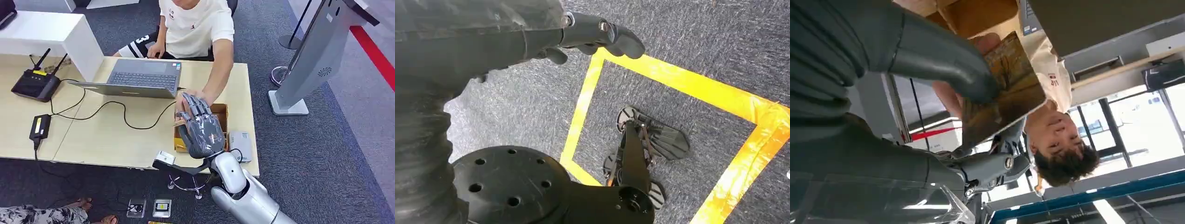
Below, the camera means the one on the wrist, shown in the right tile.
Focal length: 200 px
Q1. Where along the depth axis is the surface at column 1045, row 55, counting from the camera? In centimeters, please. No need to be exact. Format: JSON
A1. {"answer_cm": 95}

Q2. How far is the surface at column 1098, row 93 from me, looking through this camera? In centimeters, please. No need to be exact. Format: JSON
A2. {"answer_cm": 263}

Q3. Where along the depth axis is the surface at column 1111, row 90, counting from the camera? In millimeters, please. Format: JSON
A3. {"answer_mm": 2571}

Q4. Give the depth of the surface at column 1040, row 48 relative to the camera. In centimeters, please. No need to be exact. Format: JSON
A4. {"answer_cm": 92}

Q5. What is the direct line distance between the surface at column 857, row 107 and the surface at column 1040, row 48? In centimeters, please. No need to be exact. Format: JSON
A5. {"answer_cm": 99}

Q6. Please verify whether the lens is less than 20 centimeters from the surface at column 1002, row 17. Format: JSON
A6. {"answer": false}

